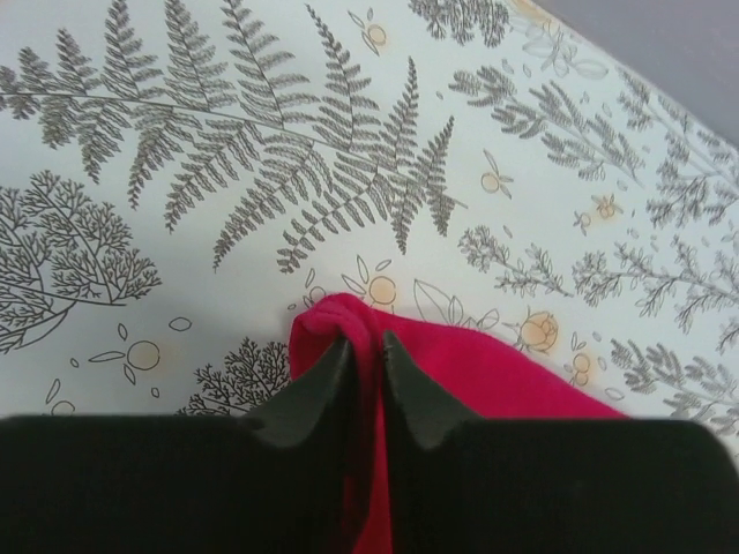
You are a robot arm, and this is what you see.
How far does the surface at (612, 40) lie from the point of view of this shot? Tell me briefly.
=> Around 220 mm.
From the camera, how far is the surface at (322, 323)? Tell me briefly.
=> The camera is 145 mm from the surface at (322, 323).
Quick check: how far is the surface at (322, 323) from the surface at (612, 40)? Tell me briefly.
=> Just about 202 mm.
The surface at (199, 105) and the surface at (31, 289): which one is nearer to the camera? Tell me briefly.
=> It's the surface at (31, 289).
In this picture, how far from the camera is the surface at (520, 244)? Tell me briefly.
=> Around 189 mm.
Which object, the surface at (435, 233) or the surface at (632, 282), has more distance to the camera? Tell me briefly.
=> the surface at (632, 282)
